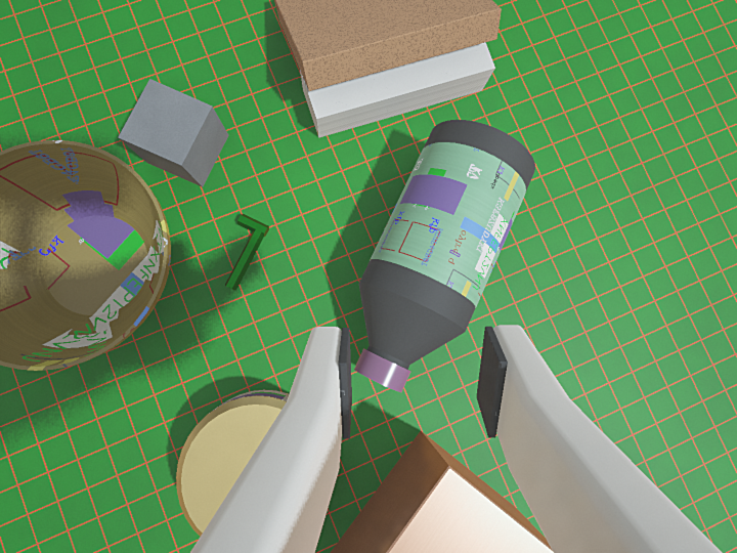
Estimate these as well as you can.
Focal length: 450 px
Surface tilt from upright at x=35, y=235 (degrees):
42 deg
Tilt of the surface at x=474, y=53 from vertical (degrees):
90 deg
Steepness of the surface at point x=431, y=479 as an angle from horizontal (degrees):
90 deg
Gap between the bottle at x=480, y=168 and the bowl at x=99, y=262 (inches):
4.1 inches
